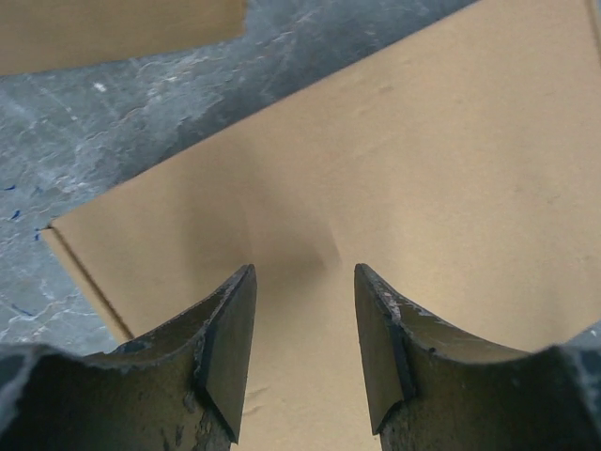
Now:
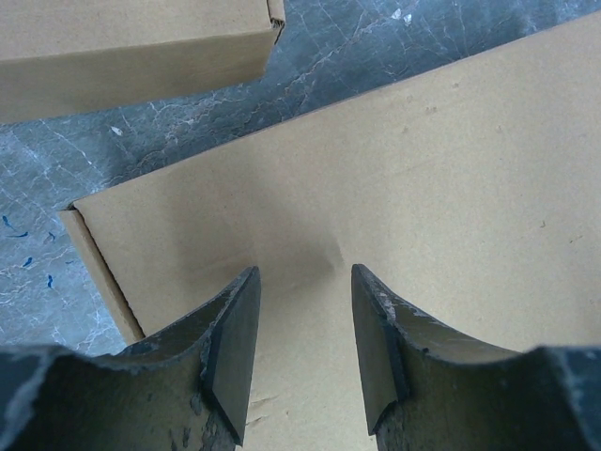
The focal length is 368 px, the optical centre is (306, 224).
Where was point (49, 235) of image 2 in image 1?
[35, 189]
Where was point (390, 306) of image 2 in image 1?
on the gripper
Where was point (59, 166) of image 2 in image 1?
[45, 121]
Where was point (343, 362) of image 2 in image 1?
[317, 307]
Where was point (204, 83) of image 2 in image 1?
[183, 38]
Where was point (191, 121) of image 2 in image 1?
[173, 79]
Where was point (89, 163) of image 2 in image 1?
[74, 118]
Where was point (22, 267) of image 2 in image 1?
[9, 219]
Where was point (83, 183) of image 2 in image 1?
[68, 138]
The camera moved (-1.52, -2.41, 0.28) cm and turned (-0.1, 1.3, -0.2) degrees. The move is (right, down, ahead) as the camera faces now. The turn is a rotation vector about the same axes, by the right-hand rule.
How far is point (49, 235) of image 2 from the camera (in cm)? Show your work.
Same point in image 1: (35, 189)
Lens distortion: small
With the camera's turn undone = (35, 189) rotated by (0.1, -1.3, 0.2) degrees = (22, 187)
Parallax in y = 187 - 235 = -48 px
Pixels from centre = 187 - 224 = -37 px
Depth = (focal length × move down - pixels from centre × move ahead) / parallax = (368 × (-2.41) - (-37) × 0.28) / (-48) = (-886.88 - (-10.36)) / (-48) = -876.52 / (-48) = 18.3 cm
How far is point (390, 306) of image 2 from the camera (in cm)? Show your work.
Same point in image 1: it moves with the camera, so can't triangulate
Depth ≈ 9.7 cm
